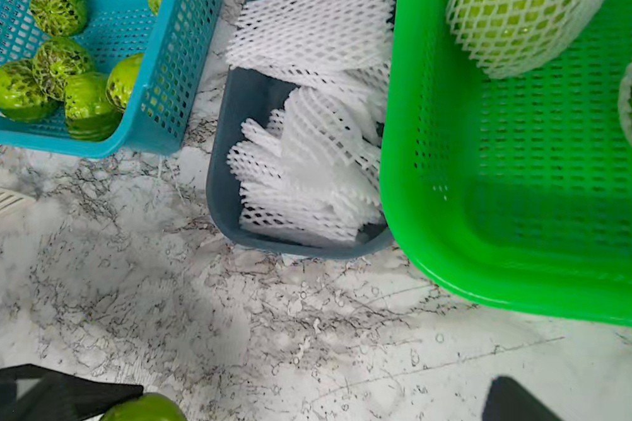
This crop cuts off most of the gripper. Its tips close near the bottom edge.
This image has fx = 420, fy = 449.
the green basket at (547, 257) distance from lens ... 286 mm
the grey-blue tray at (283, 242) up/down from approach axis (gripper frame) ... 110 mm down
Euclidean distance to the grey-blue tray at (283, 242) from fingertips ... 235 mm
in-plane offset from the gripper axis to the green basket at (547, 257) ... 176 mm right, 92 mm down
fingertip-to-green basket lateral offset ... 176 mm right
